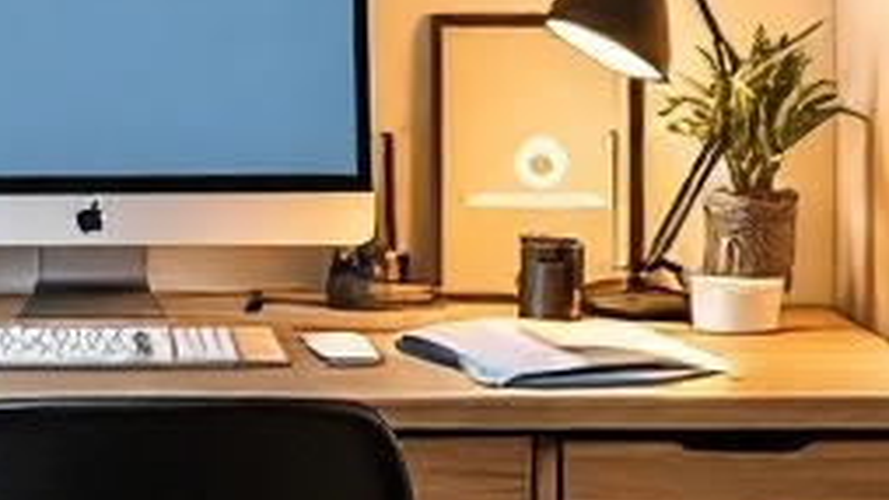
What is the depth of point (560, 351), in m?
2.586
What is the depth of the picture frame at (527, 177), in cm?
302.1
